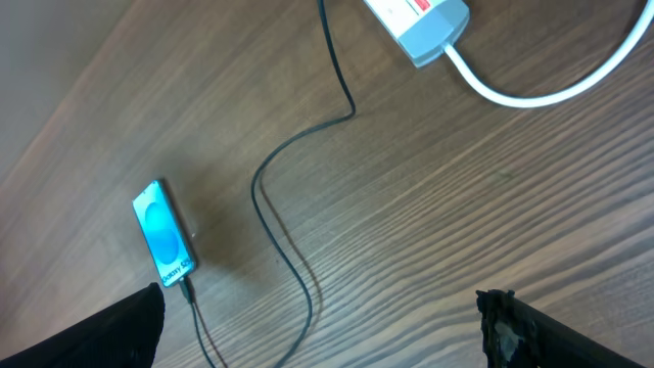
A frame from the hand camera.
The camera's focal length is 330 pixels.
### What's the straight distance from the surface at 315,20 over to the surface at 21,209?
about 706 millimetres

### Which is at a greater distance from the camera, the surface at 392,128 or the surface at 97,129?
the surface at 97,129

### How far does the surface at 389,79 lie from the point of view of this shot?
about 349 millimetres

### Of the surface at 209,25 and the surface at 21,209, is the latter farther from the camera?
yes

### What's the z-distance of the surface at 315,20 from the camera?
about 393 millimetres

